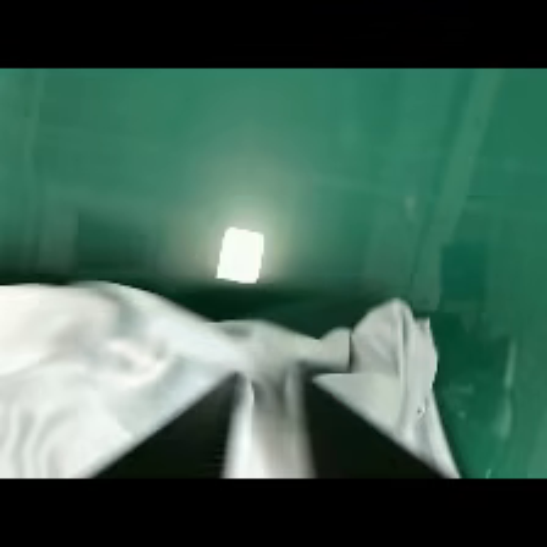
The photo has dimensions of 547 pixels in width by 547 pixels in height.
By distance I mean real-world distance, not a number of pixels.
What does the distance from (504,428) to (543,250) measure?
0.080 m

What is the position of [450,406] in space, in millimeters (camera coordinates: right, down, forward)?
(97, 47, 254)

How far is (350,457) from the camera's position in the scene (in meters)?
0.110

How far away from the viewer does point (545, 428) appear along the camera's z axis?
0.245 meters

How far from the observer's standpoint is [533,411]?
246 mm

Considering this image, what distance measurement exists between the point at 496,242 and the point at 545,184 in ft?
0.097

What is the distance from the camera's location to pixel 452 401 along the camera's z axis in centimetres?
25.3

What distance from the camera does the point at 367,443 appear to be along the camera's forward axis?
4.57 inches

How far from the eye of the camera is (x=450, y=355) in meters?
0.252

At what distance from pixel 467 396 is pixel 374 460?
16.3 cm

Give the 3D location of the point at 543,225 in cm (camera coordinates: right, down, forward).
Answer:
(12.9, -3.3, 23.8)

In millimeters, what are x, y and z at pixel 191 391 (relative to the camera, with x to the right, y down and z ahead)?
(-18, 35, 224)

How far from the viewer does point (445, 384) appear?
0.831 feet

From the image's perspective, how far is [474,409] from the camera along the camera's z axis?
25.2 cm

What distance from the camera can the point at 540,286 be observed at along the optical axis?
24.0 cm
